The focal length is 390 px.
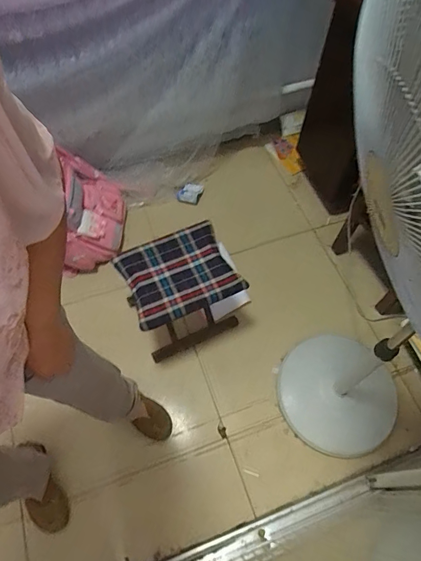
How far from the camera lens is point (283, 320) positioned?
136.0cm

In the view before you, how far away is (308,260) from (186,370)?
0.62 m

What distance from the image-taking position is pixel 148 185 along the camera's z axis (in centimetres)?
158.7

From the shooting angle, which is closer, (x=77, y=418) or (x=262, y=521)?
(x=262, y=521)

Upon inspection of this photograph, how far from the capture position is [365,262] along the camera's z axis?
1.47m

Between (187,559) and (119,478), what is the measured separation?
28.1cm

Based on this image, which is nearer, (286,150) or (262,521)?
(262,521)

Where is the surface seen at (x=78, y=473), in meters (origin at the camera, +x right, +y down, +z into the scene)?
(-0.387, 0.566, 1.153)

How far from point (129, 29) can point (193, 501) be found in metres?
1.34

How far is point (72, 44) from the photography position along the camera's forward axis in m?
1.10

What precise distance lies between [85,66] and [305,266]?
0.96m

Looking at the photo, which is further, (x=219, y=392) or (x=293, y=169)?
(x=293, y=169)

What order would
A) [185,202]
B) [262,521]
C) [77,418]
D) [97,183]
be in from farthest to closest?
[185,202] → [97,183] → [77,418] → [262,521]

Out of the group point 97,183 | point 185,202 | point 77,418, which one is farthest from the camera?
point 185,202

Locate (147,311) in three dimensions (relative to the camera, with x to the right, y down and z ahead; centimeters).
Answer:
(-16.7, 8.2, 104.8)

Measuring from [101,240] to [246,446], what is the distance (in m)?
0.84

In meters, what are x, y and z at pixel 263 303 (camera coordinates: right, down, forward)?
(0.187, 0.080, 1.381)

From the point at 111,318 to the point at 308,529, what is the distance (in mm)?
876

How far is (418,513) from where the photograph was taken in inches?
38.81

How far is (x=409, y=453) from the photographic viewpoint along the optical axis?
1175 mm

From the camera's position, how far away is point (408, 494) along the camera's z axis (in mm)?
1016

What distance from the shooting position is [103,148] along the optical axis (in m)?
1.42

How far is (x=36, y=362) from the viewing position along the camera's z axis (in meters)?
0.55
